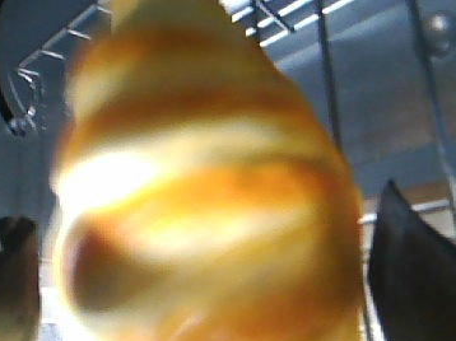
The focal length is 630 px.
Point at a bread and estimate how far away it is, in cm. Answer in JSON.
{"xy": [209, 251], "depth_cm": 11.4}
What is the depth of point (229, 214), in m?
0.12
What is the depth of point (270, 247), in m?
0.11
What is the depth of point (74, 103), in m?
0.16
